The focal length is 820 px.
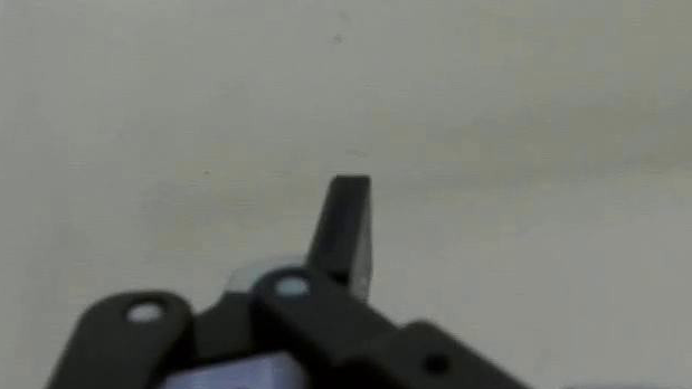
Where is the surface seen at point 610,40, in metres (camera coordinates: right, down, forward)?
(0.135, -0.078, 0.401)

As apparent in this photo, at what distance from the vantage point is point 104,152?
1.264 feet

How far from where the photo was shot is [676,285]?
1.660 ft

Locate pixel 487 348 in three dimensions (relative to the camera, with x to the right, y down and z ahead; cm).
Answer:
(8.7, 9.3, 50.4)

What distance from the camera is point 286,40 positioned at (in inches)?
14.57

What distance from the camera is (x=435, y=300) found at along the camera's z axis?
472 millimetres

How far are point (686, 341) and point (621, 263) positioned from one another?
0.098 m

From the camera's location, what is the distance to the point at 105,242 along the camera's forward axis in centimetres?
41.0

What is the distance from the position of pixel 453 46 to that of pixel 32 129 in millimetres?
190

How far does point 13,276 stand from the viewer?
12.95 inches

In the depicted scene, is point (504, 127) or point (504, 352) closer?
point (504, 127)

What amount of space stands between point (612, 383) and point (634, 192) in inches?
5.79

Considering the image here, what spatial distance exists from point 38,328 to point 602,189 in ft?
0.955

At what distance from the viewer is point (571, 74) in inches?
16.06

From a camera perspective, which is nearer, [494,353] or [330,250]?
[330,250]

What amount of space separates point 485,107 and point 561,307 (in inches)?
6.13

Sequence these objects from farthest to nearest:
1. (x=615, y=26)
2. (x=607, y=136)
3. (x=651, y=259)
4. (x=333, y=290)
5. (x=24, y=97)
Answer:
(x=651, y=259)
(x=607, y=136)
(x=615, y=26)
(x=24, y=97)
(x=333, y=290)

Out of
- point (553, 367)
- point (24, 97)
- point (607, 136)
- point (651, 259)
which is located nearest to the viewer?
point (24, 97)

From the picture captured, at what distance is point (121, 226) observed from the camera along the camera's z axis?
408 millimetres

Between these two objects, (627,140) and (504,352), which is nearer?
(627,140)

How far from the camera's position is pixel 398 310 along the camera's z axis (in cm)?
47.0

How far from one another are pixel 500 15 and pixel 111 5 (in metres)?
0.174

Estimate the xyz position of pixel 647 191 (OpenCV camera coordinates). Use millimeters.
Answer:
(175, -1, 461)
